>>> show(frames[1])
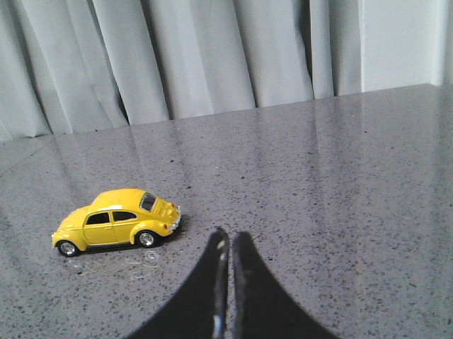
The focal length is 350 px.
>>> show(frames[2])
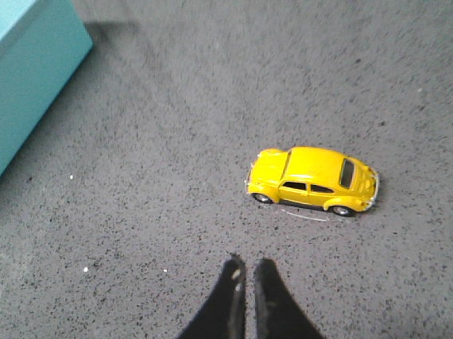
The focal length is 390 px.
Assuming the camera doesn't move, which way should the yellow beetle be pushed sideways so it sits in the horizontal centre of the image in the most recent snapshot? left
